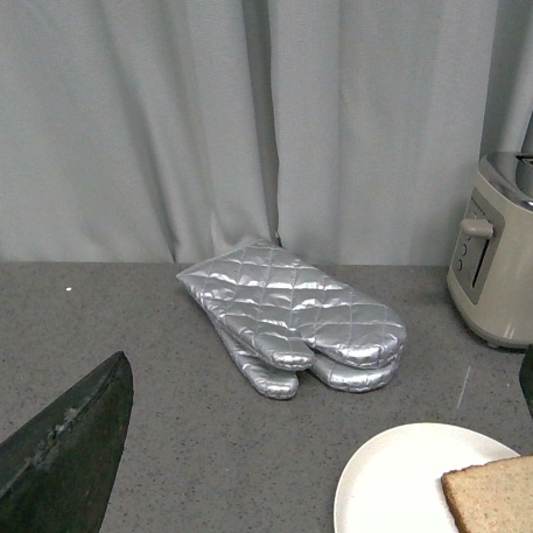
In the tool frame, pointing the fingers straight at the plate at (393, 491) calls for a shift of 9 cm right and 27 cm down.
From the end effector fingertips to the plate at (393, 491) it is 33 cm.
